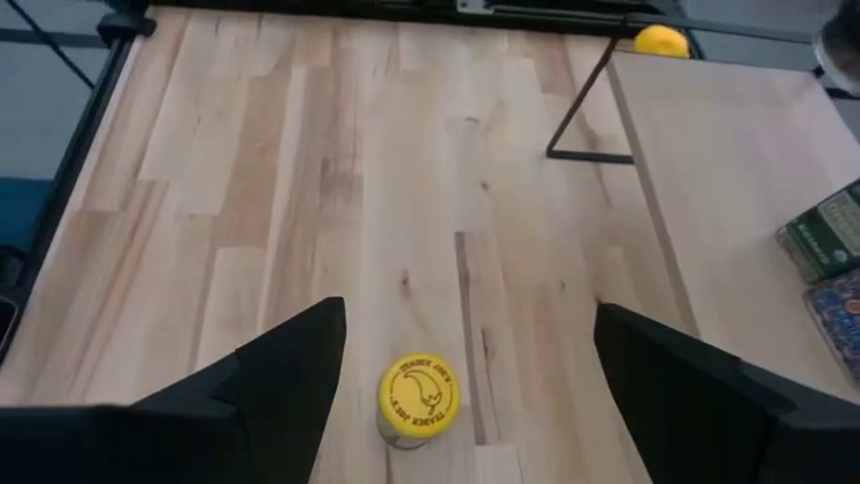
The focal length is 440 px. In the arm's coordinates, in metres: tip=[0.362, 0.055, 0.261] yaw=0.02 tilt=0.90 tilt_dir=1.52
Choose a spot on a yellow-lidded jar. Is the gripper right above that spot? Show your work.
Yellow-lidded jar: at (419, 387)
Spot straight below the gripper: (426, 422)
Offset right in the picture ≈ -0.004 m
Offset up in the picture ≈ 0.019 m
Picture right, in the arm's axes = (cos(yaw), sin(yaw)) = (cos(0.02), sin(0.02)) = (1.000, 0.020)
Picture up, in the arm's axes = (-sin(yaw), cos(yaw)) = (-0.020, 1.000)
Move = offset right · picture right + offset up · picture up = -0.004 · (1.000, 0.020) + 0.019 · (-0.020, 1.000) = (-0.004, 0.019) m
Target = tip + move = (0.362, 0.055) + (-0.004, 0.019) = (0.358, 0.074) m
Distance to move = √((-0.004)² + 0.019²) = 0.019 m
Lined up (within 0.02 m)? 0.019 < 0.02, so yes
